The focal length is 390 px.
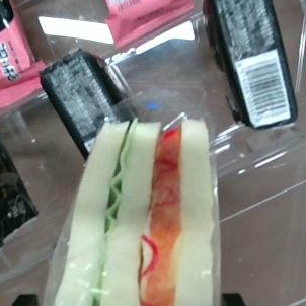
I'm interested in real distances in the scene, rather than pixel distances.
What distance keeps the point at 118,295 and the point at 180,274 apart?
0.021 meters

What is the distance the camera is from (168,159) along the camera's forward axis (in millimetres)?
158

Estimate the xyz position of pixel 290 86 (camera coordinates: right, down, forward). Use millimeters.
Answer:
(63, -31, 181)

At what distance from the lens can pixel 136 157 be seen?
161 millimetres

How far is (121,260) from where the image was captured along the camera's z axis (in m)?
0.130

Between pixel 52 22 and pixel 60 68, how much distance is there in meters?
0.157

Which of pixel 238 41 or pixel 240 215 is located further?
pixel 240 215

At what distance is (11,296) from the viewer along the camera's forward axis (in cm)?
33.8

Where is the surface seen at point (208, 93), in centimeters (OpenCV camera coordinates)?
(4.4, -4.7, 31.7)

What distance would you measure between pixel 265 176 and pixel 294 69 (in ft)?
0.295

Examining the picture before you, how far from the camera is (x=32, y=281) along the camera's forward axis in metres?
0.334

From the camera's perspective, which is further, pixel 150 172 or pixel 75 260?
pixel 150 172

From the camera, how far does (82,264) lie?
0.129 metres

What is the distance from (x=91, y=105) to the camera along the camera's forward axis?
18.3 centimetres

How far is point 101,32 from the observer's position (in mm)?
317

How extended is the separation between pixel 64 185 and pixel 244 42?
0.207m

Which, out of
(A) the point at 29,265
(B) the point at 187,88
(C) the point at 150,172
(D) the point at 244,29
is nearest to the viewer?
(C) the point at 150,172

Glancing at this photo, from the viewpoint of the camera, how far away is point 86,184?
151 mm

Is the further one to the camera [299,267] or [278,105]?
[299,267]

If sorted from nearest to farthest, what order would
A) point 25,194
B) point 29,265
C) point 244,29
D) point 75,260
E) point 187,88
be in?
point 75,260, point 244,29, point 25,194, point 29,265, point 187,88

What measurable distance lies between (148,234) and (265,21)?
10.9 cm

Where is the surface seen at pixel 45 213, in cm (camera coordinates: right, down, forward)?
(-9.2, 5.2, 33.4)

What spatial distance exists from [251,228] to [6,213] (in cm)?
20.8
